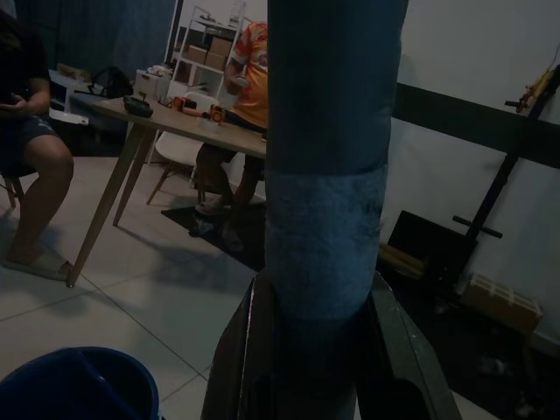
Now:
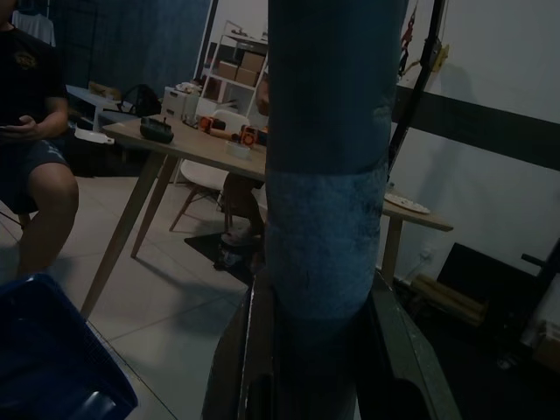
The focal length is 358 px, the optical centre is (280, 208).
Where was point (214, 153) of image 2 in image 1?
[188, 128]
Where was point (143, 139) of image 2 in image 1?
[127, 114]
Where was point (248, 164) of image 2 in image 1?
[219, 136]
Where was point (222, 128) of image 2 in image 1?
[194, 107]
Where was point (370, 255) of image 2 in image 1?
on the gripper
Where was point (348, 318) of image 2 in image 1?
on the gripper
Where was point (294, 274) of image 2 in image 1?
on the gripper
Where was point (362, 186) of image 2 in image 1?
on the gripper
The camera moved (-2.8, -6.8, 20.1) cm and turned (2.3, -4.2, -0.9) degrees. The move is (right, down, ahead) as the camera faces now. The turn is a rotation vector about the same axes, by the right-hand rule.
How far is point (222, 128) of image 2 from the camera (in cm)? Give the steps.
In image 1: (194, 107)
Lens distortion: small
With the camera's turn undone = (194, 107) rotated by (-2.3, 4.2, 0.9) degrees = (224, 123)
Parallax in y = 123 - 128 = -5 px, too small to triangulate
Estimated depth: about 124.3 cm
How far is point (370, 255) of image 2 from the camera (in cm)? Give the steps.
In image 1: it moves with the camera, so can't triangulate
Estimated depth: about 8.0 cm
